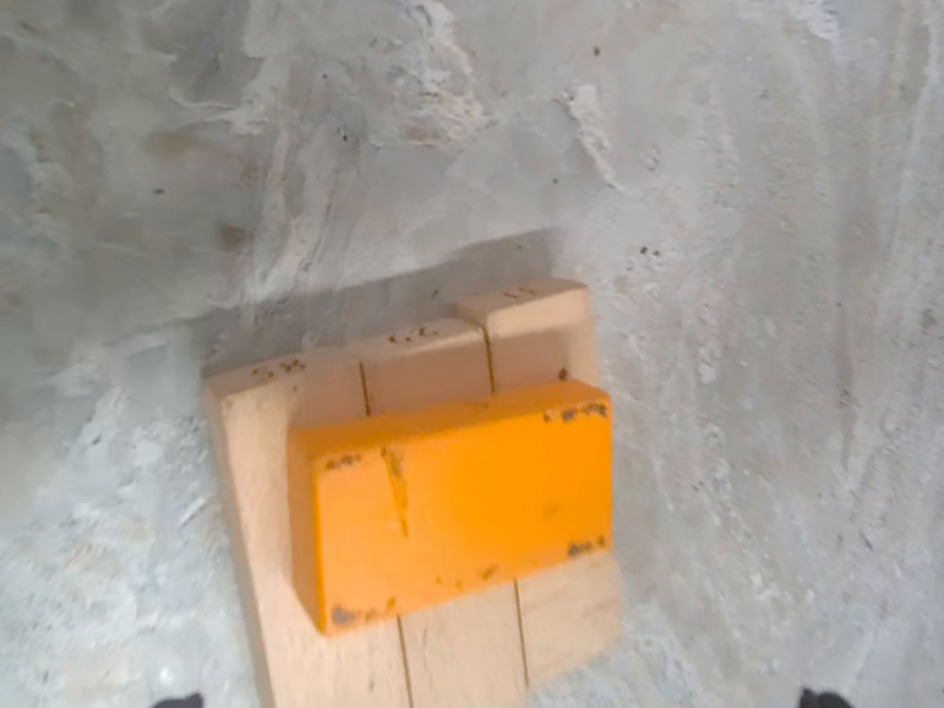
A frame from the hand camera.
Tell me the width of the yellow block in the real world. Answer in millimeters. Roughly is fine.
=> 31
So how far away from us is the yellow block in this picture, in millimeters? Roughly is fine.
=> 139
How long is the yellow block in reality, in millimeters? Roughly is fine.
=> 59
